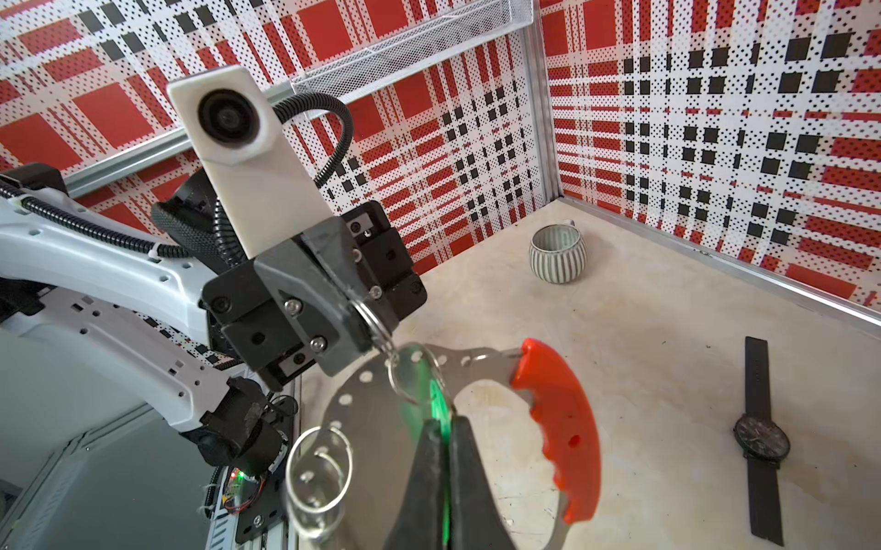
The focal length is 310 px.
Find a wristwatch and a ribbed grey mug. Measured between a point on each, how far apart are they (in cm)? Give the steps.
Wristwatch: at (760, 436), depth ≈ 31.6 cm
Ribbed grey mug: at (561, 256), depth ≈ 53.6 cm
Offset across the image ≈ 21.8 cm
Depth offset = 53.6 - 31.6 = 22.0 cm
Distance = sqrt(offset across the image^2 + depth offset^2) = sqrt(21.8^2 + 22.0^2) = 31.0 cm
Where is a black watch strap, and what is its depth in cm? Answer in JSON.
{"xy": [757, 390], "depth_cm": 35.3}
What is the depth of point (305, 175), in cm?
15.8
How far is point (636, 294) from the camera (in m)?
0.506
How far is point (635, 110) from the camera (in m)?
0.559
